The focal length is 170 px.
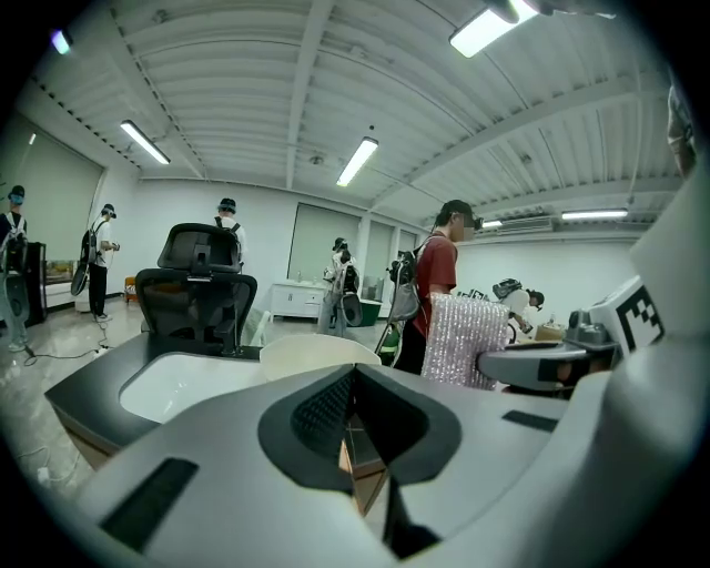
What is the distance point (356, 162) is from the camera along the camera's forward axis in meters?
1.907

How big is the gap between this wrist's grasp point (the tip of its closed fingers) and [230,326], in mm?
479

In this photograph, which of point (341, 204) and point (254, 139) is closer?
point (254, 139)

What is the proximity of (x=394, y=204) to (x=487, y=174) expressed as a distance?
206.4 centimetres

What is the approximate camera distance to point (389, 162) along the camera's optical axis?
2.195m

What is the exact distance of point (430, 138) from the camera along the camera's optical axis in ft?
5.091

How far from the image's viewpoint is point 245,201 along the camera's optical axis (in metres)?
2.877

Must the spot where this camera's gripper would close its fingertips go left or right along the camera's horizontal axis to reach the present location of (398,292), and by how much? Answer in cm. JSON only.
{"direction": "right", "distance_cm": 22.9}

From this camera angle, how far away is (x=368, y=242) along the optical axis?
4.058 metres

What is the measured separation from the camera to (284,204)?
10.594 ft

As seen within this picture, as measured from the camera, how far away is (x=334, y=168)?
98.88 inches

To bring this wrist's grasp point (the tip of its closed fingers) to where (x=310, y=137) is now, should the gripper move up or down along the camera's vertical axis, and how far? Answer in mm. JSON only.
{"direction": "up", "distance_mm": 2003}

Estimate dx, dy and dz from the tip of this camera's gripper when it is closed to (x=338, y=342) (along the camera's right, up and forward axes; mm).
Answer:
(-62, -149, 426)

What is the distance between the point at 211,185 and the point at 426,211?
4835mm

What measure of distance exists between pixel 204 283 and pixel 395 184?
3.174 metres

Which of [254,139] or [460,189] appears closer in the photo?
[254,139]

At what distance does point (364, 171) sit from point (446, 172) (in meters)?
1.333

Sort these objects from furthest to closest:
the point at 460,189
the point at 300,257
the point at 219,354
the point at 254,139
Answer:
the point at 300,257
the point at 460,189
the point at 254,139
the point at 219,354

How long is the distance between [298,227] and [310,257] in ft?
2.310

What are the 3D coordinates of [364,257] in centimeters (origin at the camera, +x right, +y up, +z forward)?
(22.6, 56.9, 396.0)

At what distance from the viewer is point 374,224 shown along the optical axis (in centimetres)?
408.7

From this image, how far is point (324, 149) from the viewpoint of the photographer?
6.716 feet

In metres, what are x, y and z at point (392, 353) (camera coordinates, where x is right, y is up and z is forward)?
(0.207, -0.401, 0.877)

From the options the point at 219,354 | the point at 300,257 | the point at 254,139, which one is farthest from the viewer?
the point at 300,257

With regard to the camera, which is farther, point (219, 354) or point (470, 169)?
point (470, 169)

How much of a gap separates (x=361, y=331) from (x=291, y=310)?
142.8 cm

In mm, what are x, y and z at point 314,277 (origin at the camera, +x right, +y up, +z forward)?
(-904, 83, 3663)
